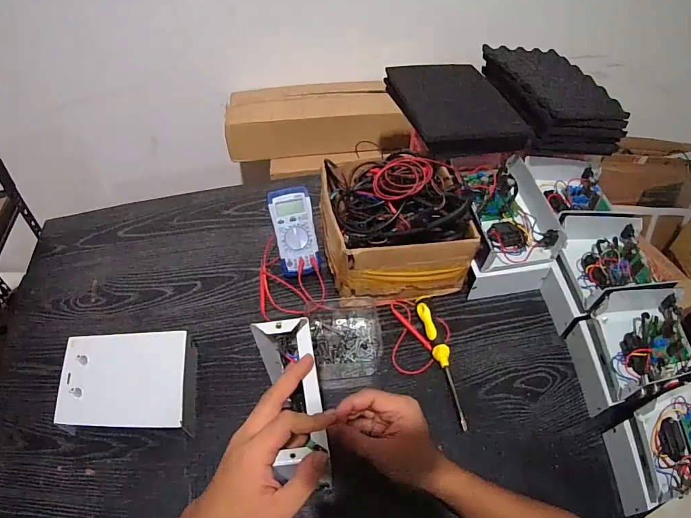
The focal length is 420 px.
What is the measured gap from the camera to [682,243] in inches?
54.81

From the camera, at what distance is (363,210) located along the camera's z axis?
0.613 meters

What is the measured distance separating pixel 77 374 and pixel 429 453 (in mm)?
475

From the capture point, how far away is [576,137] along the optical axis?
25.53 inches

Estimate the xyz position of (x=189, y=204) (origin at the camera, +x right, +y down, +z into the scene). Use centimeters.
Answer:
(-31.4, -10.9, 79.5)

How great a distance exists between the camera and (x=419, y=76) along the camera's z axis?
69.6 cm

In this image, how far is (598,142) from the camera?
666 millimetres

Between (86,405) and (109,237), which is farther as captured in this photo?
(109,237)

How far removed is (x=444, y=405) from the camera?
0.546 m

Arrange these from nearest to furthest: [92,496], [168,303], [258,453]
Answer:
[258,453] → [92,496] → [168,303]

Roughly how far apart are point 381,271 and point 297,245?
15.2 centimetres

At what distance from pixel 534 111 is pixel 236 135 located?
70.1cm

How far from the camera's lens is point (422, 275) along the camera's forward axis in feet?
2.005

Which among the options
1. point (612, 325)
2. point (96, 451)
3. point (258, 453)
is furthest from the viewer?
point (612, 325)

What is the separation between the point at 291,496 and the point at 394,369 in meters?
0.312

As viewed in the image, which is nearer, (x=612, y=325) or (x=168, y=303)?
(x=612, y=325)

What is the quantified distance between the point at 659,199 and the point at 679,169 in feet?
0.578

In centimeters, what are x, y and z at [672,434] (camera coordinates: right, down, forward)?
(47.0, 24.8, 41.7)

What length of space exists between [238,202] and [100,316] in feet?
1.124

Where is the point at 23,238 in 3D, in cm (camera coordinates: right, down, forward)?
(-127.4, -8.4, 129.5)

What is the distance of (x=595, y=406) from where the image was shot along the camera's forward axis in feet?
1.699

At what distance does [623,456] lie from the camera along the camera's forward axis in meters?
0.451
